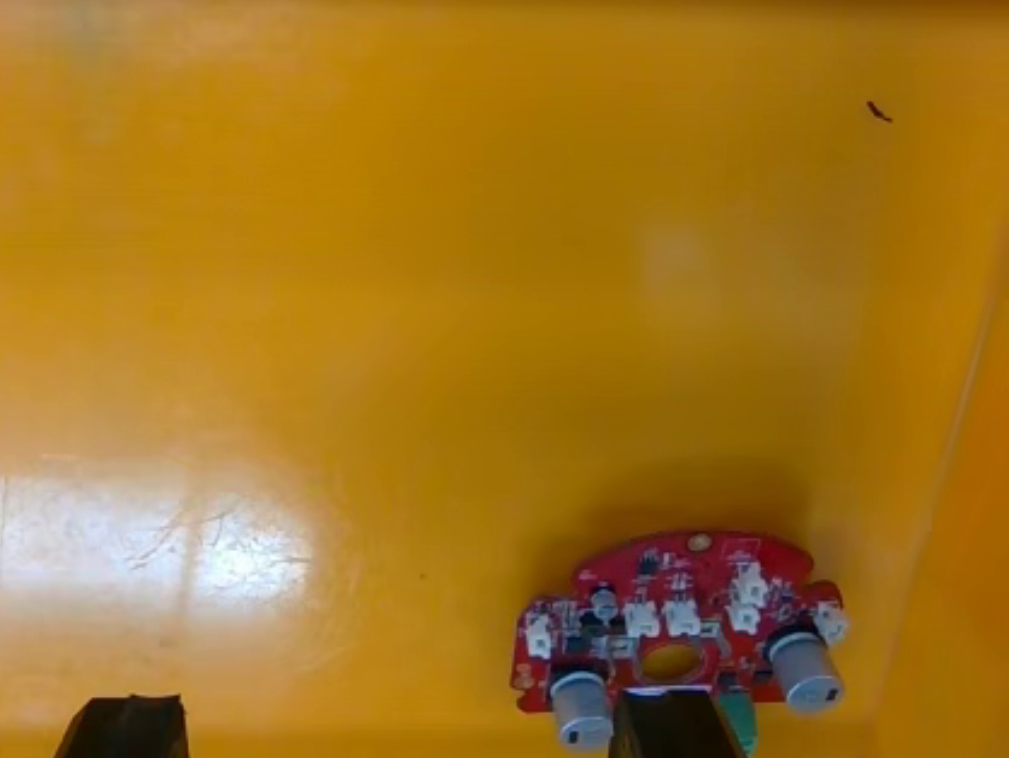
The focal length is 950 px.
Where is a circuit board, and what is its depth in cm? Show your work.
Pixel: (672, 607)
Edge pixels: (517, 625), (843, 611)
Size in pixels = sqrt((843 - 517)^2 + (625 - 611)^2) = 326 px
Actual size ≈ 9.1 cm
Distance = focal length * actual size / size in pixels = 950 * 9.1 / 326 = 26.5 cm
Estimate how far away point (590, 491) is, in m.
0.256
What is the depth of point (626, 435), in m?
0.250
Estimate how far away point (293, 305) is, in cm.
23.2
